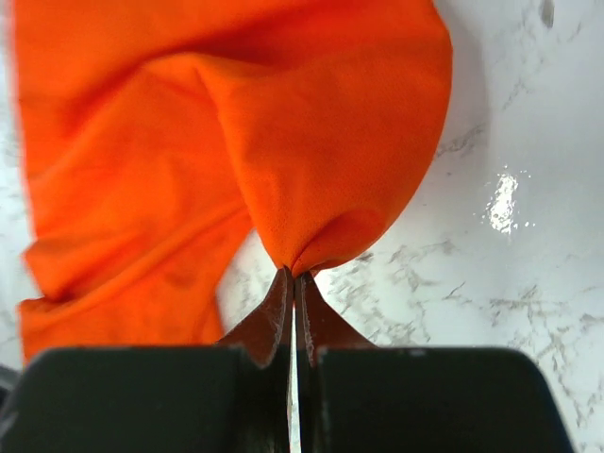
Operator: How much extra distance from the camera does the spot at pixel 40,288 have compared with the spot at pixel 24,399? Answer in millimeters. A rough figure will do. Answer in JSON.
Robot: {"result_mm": 313}
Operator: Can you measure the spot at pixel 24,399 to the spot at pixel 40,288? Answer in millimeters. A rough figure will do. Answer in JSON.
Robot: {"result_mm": 386}
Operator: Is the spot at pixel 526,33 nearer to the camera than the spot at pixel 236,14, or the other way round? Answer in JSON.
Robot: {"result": "spot at pixel 526,33"}
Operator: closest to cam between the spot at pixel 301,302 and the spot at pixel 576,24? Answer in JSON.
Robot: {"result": "spot at pixel 301,302"}
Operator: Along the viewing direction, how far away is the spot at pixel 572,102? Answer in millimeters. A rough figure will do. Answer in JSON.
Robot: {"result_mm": 169}
